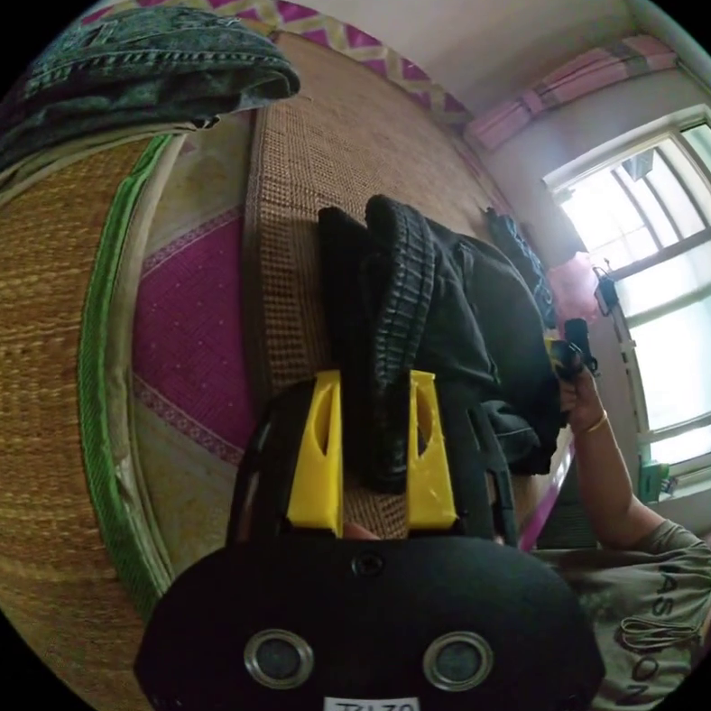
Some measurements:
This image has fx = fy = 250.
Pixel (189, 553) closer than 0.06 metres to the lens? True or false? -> False.
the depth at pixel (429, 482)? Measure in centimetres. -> 6.7 centimetres.
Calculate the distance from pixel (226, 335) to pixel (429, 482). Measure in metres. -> 0.144 metres.
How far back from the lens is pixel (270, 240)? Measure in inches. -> 7.0 inches.
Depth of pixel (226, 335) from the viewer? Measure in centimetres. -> 15.2 centimetres.
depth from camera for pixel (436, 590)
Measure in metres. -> 0.036 metres.
